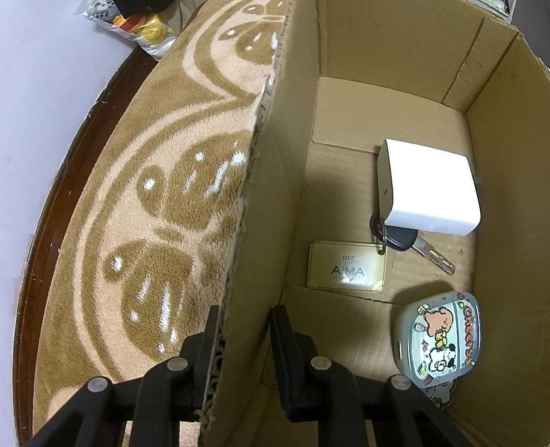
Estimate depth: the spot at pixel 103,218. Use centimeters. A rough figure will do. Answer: It's roughly 22 centimeters from the lens.
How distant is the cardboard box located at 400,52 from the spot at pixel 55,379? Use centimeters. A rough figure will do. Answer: Just about 44 centimeters.
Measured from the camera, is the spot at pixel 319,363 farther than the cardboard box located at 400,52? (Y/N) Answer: N
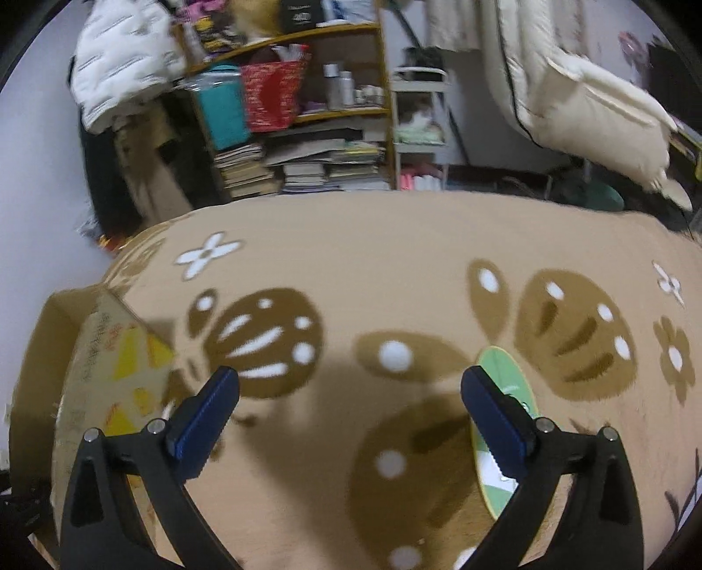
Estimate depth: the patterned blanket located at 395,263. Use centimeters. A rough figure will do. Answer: It's roughly 28 centimeters from the lens.
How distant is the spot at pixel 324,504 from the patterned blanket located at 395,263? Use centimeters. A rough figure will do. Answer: Just about 23 centimeters.
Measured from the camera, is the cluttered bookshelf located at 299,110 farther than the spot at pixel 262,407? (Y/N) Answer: Y
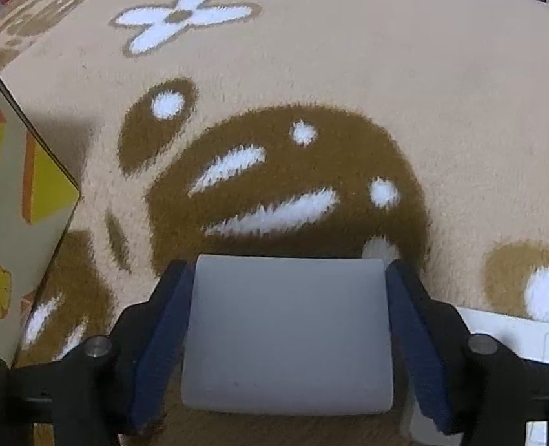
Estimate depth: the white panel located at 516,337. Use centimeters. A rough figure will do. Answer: It's roughly 12 centimeters from the lens.
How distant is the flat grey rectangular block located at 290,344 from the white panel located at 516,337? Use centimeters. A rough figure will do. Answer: Just about 8 centimeters.
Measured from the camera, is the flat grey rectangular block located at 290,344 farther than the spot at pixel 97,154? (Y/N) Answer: N
